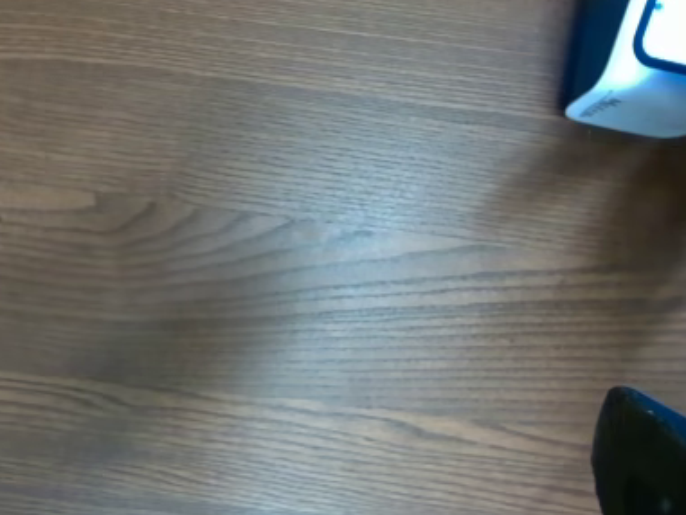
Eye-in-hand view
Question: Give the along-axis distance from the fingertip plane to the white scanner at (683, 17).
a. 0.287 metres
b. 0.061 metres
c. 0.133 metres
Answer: a

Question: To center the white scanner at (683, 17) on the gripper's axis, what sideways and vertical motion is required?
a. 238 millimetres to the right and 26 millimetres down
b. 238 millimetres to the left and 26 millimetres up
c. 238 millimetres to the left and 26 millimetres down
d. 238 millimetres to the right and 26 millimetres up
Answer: d

